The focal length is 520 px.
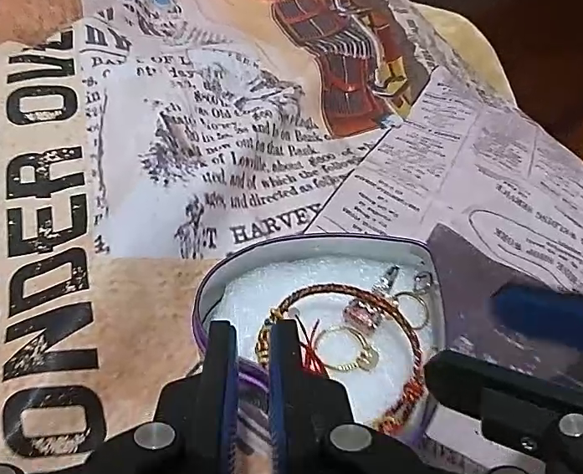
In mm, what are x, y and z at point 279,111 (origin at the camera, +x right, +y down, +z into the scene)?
(-6, -73, 293)

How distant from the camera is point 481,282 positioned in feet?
0.792

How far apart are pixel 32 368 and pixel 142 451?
0.124 m

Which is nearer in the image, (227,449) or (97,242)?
(227,449)

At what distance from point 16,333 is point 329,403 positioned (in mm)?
149

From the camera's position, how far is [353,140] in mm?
308

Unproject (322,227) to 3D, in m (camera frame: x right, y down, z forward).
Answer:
(0.015, -0.005, 0.255)

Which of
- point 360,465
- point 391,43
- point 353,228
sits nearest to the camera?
point 360,465

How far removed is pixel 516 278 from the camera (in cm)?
24.3

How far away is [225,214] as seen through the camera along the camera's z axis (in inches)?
9.87

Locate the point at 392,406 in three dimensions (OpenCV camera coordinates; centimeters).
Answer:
(3.7, 6.1, 17.7)

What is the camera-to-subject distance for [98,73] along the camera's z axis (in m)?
0.271

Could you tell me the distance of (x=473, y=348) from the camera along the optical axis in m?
0.218

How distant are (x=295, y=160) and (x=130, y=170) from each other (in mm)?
97

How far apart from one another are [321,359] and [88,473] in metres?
0.132

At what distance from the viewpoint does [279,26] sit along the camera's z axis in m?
0.439

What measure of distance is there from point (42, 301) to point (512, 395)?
0.577ft

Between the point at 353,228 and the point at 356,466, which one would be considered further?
the point at 353,228

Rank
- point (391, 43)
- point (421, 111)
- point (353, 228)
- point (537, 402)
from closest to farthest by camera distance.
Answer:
point (537, 402)
point (353, 228)
point (421, 111)
point (391, 43)

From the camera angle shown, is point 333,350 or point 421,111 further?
point 421,111

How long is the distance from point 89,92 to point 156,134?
0.055m

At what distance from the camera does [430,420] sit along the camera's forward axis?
0.636 feet

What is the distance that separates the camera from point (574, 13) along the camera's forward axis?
160.2cm
